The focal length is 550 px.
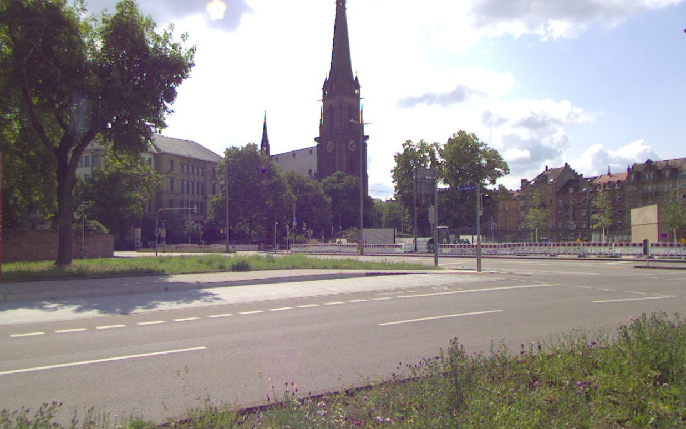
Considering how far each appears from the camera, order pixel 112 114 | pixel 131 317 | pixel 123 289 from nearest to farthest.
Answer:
pixel 131 317
pixel 123 289
pixel 112 114

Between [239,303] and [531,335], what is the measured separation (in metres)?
6.03

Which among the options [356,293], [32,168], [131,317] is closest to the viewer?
[131,317]

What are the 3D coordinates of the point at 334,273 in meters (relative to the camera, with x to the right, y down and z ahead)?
(-0.33, 1.86, 18.04)

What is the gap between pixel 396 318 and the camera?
8965 millimetres

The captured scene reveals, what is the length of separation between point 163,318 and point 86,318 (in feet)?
4.95

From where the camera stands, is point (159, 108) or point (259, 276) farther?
point (159, 108)

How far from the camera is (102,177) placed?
56.9 m

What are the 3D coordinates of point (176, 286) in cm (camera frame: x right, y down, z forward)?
(-461, 191, 1466)

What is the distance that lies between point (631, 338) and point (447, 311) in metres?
4.48

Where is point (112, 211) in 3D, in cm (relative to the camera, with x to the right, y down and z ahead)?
(-2466, -36, 5587)

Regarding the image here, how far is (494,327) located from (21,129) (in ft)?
108

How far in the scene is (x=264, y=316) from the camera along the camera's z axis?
9482mm

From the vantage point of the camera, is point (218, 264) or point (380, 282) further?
point (218, 264)

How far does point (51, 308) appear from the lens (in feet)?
35.3

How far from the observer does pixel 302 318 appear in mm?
9229

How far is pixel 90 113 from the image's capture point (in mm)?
20012

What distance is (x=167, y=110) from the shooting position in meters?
19.8

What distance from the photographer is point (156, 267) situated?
57.1 ft

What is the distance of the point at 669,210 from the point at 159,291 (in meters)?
47.6

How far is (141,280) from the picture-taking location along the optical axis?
14.4 meters

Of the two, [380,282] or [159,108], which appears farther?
[159,108]

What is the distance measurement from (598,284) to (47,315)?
1358 centimetres
